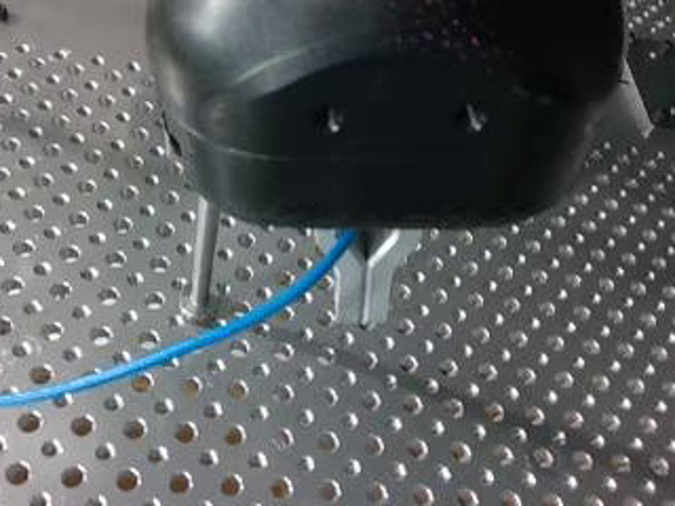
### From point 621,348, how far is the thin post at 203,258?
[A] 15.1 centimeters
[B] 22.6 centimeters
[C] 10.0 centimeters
[B] 22.6 centimeters

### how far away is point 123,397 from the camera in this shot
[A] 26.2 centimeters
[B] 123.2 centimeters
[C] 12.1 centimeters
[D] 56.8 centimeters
[A] 26.2 centimeters

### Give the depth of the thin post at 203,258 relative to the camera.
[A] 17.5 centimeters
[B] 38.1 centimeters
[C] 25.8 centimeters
[C] 25.8 centimeters

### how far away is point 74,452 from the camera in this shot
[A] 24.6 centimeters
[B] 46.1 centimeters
[A] 24.6 centimeters

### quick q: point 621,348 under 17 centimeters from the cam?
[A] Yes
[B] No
[B] No

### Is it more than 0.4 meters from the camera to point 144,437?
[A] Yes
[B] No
[B] No

